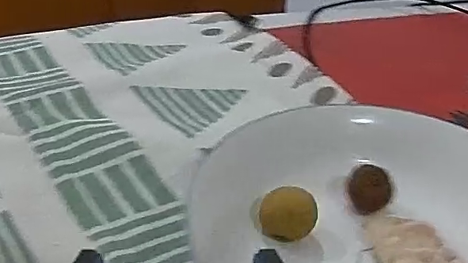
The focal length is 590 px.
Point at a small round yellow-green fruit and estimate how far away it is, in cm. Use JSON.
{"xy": [289, 211], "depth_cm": 26.8}
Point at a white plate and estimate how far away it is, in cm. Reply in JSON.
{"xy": [461, 182], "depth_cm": 30.0}
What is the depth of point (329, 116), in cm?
32.3
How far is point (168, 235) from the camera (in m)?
0.283
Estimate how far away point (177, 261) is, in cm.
26.9
